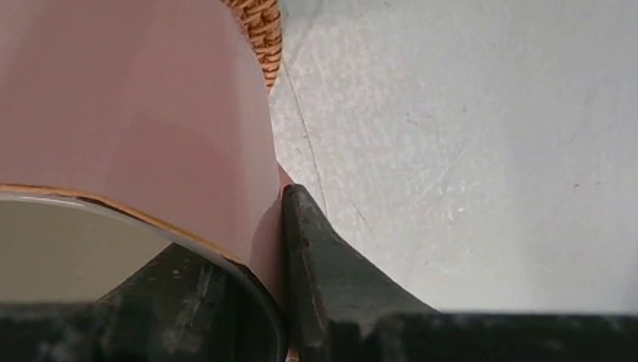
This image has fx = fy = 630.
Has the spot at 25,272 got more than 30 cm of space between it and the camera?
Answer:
no
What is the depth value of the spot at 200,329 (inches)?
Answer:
approx. 2.8 in
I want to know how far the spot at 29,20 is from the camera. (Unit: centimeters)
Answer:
approx. 11.9 cm
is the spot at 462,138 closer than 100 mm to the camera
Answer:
no
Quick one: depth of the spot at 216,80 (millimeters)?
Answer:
approx. 119 mm
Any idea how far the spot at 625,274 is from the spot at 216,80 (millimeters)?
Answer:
approx. 258 mm
